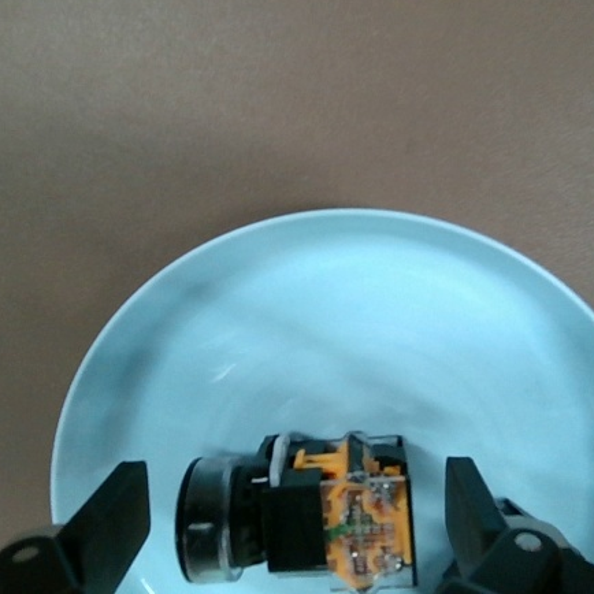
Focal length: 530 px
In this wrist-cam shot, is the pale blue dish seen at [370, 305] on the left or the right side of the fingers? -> right
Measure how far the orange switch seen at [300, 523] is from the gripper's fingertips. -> ~19 mm
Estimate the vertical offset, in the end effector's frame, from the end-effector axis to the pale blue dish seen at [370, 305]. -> up by 52 mm
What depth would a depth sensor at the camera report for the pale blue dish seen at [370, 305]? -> ~162 mm
